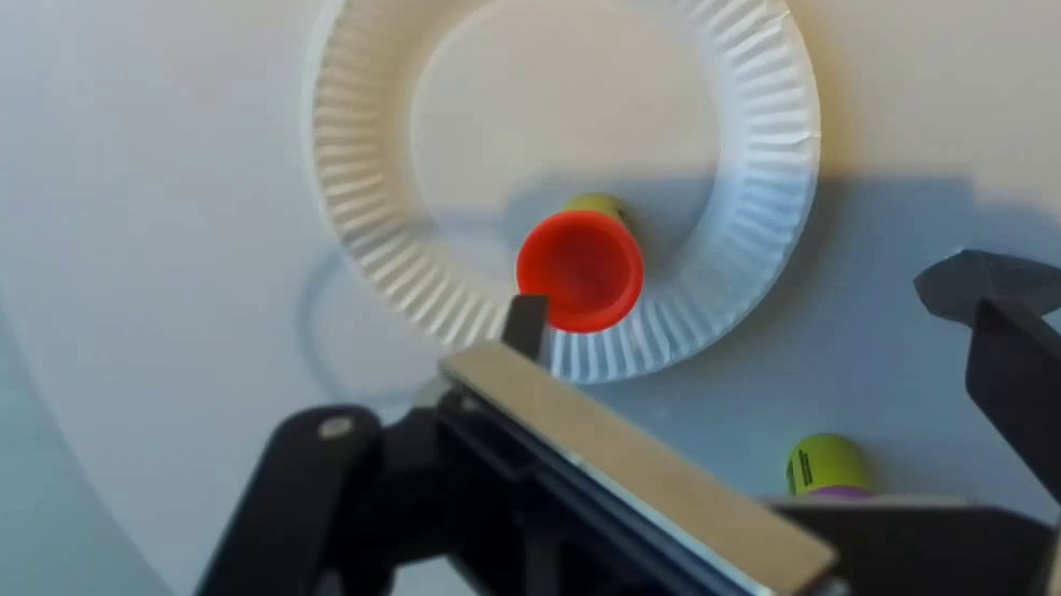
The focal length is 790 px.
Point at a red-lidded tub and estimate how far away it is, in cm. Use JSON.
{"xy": [580, 271], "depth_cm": 31.7}
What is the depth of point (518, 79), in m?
0.345
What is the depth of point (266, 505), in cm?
9.0
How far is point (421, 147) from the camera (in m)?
0.360
